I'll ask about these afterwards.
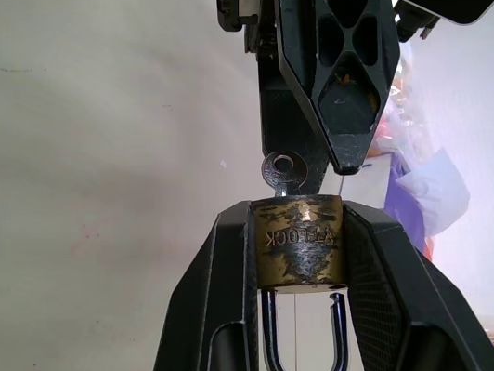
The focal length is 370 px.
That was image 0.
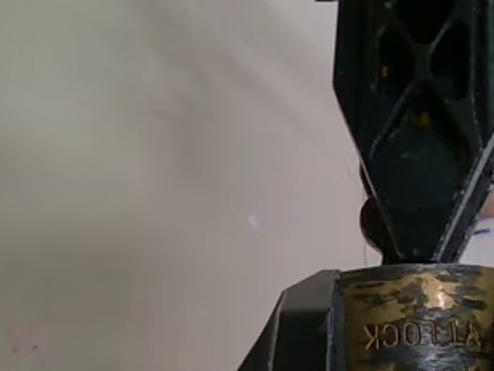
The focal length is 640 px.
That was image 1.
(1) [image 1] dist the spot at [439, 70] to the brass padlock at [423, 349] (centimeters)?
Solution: approx 4.2cm
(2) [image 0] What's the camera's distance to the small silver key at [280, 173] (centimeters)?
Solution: It's roughly 10.0cm from the lens.
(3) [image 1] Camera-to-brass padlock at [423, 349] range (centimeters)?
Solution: Roughly 8.2cm.
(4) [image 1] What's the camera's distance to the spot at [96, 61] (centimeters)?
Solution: Somewhere near 23.0cm.
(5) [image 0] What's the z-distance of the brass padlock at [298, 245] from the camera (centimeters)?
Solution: It's roughly 8.9cm from the lens.
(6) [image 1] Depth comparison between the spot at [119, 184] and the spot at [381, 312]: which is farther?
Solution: My answer is the spot at [119, 184].
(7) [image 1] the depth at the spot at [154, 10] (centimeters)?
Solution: Approximately 26.9cm.
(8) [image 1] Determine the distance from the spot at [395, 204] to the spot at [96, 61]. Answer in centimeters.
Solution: Roughly 16.1cm in a straight line.
